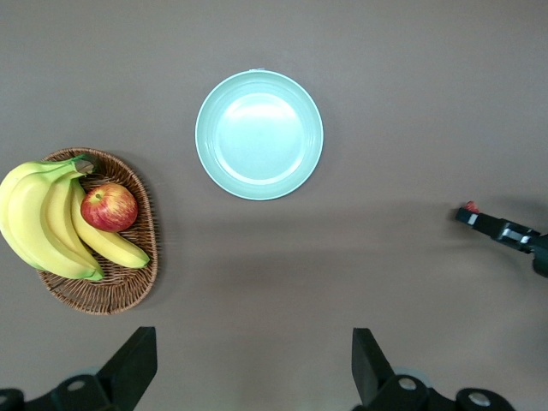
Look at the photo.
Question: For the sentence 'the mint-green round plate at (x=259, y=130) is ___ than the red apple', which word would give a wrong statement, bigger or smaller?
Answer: Smaller.

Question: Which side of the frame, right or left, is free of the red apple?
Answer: Right.

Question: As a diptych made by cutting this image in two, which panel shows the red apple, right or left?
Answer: Left.

